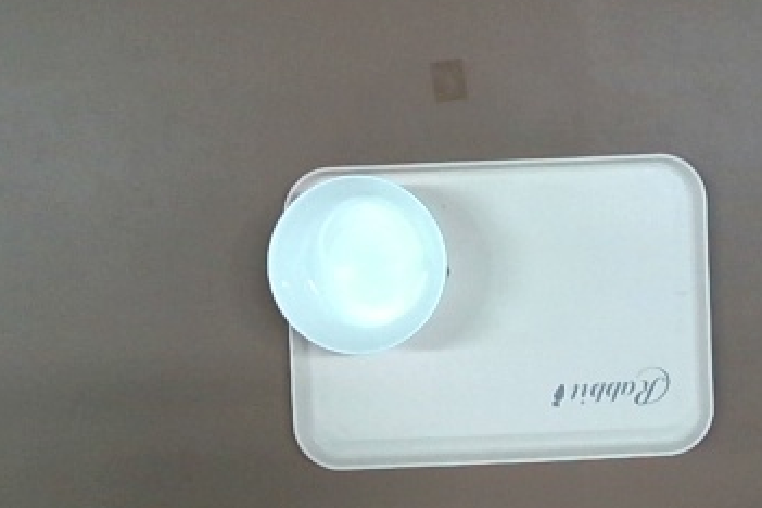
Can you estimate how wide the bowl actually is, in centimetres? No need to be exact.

12 cm

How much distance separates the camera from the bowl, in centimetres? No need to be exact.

60 cm

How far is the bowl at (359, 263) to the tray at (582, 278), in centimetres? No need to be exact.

16 cm

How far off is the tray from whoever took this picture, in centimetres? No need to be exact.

62 cm

